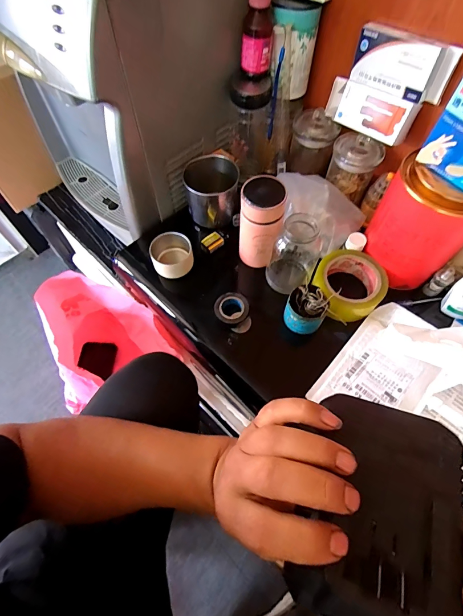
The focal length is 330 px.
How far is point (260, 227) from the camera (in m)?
0.465
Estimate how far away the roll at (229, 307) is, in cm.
49.7
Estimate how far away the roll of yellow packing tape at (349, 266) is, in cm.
50.2
